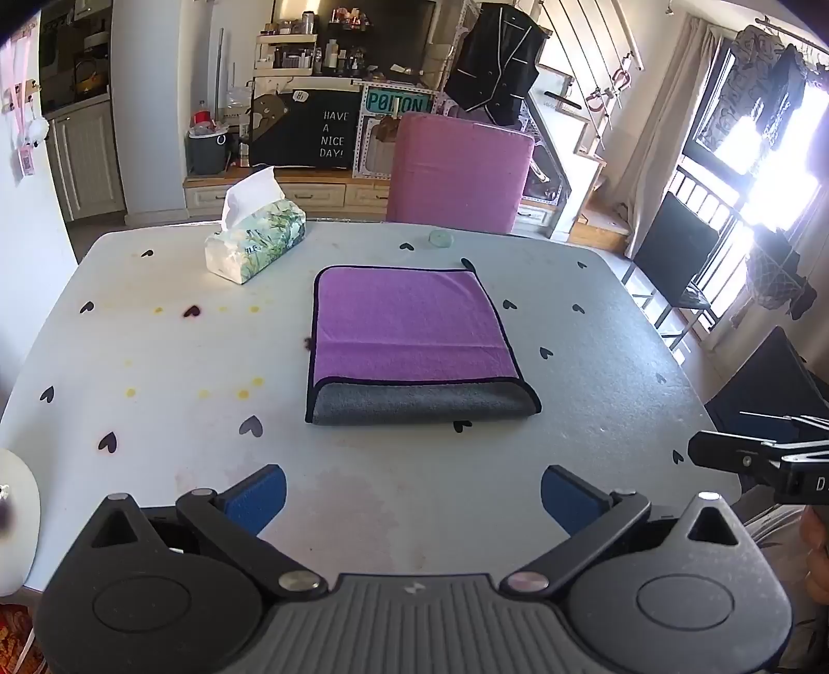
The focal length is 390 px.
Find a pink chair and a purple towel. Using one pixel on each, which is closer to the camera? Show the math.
Pink chair: at (459, 174), depth ≈ 180.6 cm
Purple towel: at (410, 327), depth ≈ 55.5 cm
Comparison: 55.5 < 180.6
Closer: purple towel
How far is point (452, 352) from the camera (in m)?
0.539
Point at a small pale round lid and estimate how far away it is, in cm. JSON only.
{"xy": [441, 237], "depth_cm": 72.6}
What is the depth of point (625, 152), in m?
2.360
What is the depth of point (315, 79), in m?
1.520
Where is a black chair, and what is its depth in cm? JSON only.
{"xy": [679, 260], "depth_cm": 146.9}
